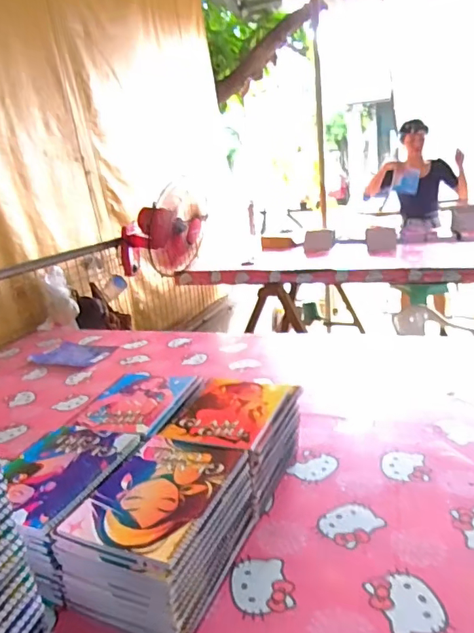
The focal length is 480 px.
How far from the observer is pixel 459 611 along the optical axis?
0.519 m

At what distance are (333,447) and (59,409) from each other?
620 millimetres

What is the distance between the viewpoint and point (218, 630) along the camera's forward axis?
52.3 centimetres

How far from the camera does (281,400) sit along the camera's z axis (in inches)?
30.31

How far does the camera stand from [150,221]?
1.934 meters

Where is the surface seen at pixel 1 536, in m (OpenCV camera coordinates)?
(-0.201, 0.187, 0.410)

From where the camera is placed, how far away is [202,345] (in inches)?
55.77

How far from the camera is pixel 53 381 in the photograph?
1.242 metres

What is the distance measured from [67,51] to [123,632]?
2288mm

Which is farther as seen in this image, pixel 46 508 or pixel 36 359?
pixel 36 359

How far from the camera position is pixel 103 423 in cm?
75.1

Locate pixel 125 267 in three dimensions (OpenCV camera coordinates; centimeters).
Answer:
(-51.2, -22.7, 220.5)

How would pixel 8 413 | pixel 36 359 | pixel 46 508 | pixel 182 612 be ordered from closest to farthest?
pixel 182 612, pixel 46 508, pixel 8 413, pixel 36 359

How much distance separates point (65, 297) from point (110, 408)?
1.015m

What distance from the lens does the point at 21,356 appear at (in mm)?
1437

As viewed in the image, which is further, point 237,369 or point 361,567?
point 237,369

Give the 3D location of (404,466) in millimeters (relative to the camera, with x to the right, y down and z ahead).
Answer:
(266, 238, 764)

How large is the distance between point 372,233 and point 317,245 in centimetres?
34.4

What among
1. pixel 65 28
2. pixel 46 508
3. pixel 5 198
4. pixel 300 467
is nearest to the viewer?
pixel 46 508

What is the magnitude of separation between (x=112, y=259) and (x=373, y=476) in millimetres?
1697

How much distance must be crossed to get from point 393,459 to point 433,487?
8.6 centimetres

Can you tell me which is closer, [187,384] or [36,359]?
[187,384]

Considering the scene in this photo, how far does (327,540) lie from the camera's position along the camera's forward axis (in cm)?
63.3
